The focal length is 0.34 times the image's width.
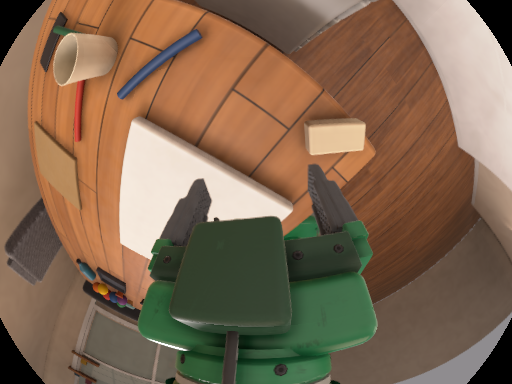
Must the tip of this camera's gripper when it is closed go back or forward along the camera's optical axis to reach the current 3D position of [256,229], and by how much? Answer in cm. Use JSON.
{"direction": "back", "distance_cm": 10.6}

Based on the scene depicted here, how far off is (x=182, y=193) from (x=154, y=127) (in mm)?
107

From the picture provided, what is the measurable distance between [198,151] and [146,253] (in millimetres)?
330

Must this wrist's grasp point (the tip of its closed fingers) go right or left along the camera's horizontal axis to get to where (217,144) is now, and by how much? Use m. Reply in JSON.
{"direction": "left", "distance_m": 0.053}

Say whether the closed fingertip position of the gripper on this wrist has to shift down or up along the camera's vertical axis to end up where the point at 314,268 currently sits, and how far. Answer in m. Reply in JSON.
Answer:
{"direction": "down", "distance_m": 0.037}

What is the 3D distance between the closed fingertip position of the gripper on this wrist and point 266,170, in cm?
9.4

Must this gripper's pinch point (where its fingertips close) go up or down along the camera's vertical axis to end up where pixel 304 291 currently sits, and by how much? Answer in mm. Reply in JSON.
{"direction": "down", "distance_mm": 43}

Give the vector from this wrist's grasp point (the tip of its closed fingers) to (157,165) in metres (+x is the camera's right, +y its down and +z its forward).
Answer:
(-0.143, -0.031, 0.060)

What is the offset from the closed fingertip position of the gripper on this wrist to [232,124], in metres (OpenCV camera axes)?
(-0.031, -0.079, 0.051)

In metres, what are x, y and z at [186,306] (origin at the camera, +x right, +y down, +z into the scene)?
(-0.017, 0.028, 0.033)

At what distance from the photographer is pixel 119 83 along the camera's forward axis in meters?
0.159

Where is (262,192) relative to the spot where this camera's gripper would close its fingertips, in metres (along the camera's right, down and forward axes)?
(0.009, 0.008, 0.088)

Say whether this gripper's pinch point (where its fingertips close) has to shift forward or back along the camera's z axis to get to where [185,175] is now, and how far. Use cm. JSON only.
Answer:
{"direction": "forward", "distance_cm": 7.1}

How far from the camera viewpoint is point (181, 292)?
0.120ft

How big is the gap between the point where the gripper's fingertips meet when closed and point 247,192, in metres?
0.088

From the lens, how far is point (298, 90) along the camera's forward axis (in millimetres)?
181

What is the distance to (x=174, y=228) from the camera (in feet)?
0.337

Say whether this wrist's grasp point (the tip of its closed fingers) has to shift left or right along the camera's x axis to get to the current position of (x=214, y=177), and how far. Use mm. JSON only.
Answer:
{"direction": "left", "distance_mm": 57}

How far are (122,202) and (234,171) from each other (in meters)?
0.235

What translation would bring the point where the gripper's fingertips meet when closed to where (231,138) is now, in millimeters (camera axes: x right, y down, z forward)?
(-33, -64, 62)
